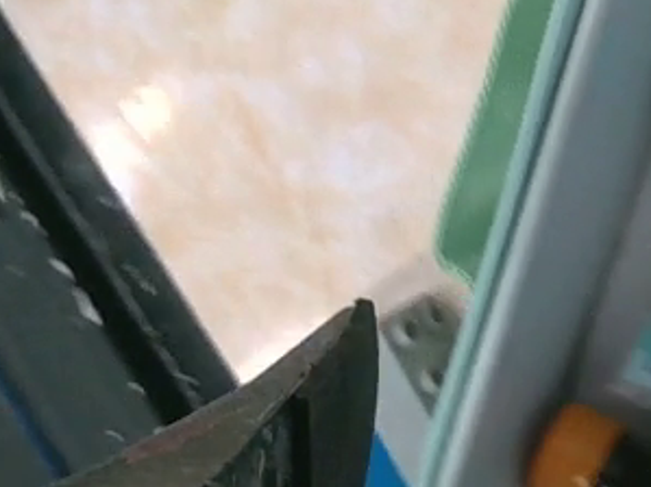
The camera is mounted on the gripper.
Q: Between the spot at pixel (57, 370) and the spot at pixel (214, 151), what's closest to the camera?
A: The spot at pixel (214, 151)
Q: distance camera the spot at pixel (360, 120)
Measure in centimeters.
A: 30.6 cm
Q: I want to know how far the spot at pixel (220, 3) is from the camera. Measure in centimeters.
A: 32.8 cm
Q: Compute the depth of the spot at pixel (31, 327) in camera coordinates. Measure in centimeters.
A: 41.0 cm
